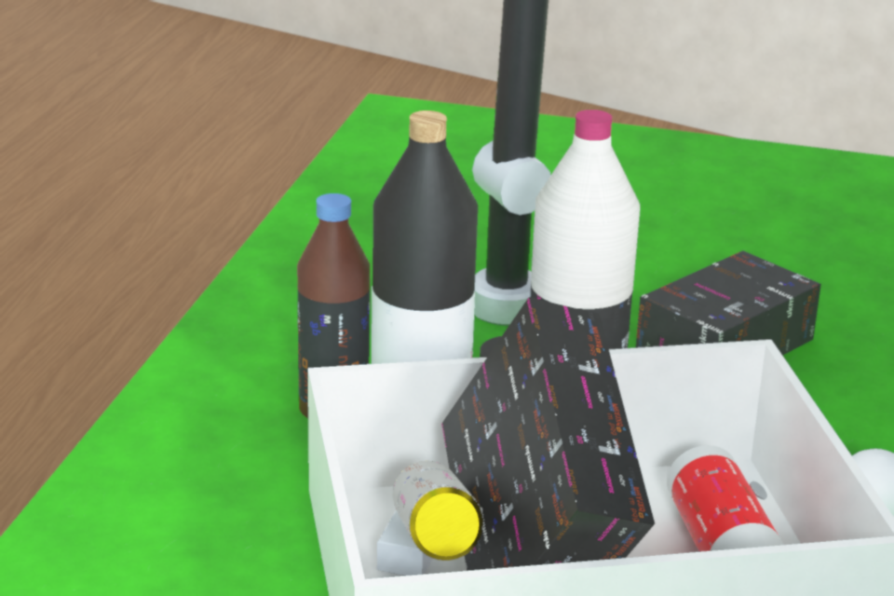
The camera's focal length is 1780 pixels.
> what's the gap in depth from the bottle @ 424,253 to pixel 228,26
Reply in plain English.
The front-to-back separation from the bottle @ 424,253 back to pixel 228,26 is 3.33m.
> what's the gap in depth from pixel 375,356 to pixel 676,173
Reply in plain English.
The front-to-back separation from pixel 375,356 back to pixel 676,173 is 0.61m.
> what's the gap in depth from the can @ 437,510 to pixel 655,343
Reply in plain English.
The front-to-back separation from the can @ 437,510 back to pixel 655,343 is 0.47m.
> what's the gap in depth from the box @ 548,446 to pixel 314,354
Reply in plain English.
The front-to-back separation from the box @ 548,446 back to pixel 314,354 is 0.31m.
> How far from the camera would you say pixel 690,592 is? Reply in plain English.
The estimated depth of pixel 690,592 from the camera is 1.26m.
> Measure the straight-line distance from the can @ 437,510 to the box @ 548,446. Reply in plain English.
Going straight from the can @ 437,510 to the box @ 548,446 covers 0.09m.
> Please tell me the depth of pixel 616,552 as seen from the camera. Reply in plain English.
From where the picture was taken, pixel 616,552 is about 1.26m away.
